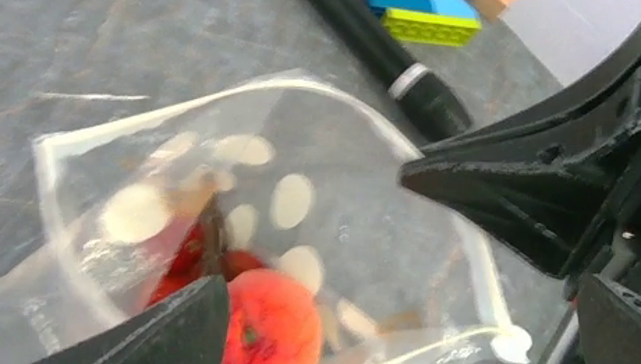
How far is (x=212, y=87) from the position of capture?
1.566 feet

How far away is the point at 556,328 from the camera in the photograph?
503 millimetres

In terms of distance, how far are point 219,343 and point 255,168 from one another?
16.2 cm

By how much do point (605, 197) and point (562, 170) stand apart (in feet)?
0.06

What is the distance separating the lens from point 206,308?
0.446 ft

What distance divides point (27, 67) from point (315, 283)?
0.870ft

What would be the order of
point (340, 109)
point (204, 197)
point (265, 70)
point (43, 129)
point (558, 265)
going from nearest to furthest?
point (558, 265) → point (340, 109) → point (204, 197) → point (43, 129) → point (265, 70)

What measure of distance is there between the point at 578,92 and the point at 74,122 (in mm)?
344

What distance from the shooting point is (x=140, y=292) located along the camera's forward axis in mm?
288

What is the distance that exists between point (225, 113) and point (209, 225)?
0.06 meters

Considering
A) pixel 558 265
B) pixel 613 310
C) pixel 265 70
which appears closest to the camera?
pixel 613 310

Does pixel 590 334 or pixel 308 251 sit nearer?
pixel 590 334

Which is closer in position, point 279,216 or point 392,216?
point 392,216

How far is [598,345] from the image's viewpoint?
0.407 feet

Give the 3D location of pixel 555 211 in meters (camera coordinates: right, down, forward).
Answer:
(0.087, 0.011, 0.214)

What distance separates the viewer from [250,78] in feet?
1.61

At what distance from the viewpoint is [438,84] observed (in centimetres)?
50.3

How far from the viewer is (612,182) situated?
0.18 metres

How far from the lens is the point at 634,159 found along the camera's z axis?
0.17 m

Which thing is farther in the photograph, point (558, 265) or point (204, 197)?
point (204, 197)

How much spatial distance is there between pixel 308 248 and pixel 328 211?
23 millimetres

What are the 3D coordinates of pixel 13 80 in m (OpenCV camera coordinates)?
(-0.198, -0.066, 0.430)

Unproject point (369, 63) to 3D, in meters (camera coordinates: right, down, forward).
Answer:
(0.044, -0.101, 0.520)
